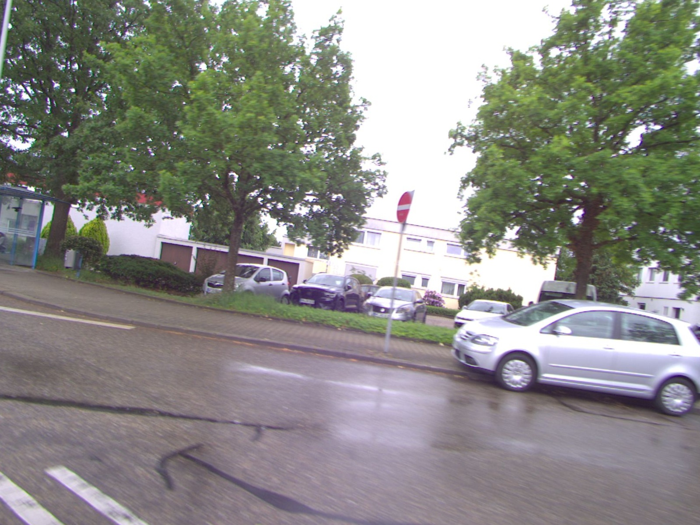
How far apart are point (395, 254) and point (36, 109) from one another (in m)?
23.1

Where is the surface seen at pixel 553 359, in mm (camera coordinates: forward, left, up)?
(6901, -3300, -1517)

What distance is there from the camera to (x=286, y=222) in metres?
13.8

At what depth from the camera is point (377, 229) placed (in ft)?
107

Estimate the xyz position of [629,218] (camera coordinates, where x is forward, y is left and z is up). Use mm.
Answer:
(9569, -6269, 958)

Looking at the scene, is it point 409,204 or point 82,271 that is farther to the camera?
point 82,271

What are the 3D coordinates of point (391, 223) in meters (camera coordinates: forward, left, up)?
(32.44, -3.14, 2.78)

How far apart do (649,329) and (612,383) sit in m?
2.09

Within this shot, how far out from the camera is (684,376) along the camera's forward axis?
7.00 meters

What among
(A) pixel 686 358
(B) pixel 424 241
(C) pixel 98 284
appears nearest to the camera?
(A) pixel 686 358

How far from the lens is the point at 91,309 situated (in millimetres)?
8353

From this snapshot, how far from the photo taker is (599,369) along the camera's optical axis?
269 inches

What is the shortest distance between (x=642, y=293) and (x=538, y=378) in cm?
3955

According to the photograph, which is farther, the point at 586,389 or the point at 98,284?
the point at 98,284

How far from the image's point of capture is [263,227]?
43.6 metres

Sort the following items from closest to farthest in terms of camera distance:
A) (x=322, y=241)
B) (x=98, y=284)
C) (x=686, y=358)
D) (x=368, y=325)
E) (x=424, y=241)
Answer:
(x=686, y=358)
(x=368, y=325)
(x=322, y=241)
(x=98, y=284)
(x=424, y=241)

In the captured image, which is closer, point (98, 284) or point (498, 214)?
point (498, 214)

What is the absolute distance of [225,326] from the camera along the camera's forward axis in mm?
8727

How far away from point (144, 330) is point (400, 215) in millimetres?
5056

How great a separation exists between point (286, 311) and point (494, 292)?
21165 mm

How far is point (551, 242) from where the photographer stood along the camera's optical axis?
1107 centimetres

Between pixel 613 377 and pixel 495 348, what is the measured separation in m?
1.89

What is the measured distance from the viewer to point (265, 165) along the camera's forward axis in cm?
847
